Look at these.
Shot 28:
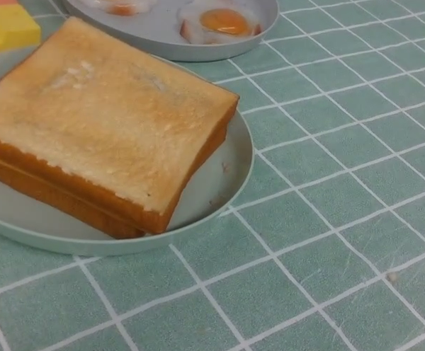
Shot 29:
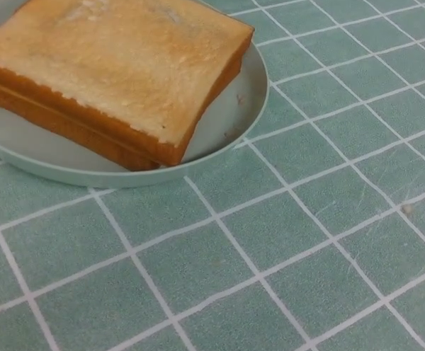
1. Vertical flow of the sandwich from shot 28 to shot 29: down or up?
up
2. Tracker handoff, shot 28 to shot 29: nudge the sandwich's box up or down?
up
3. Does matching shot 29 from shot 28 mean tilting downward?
yes
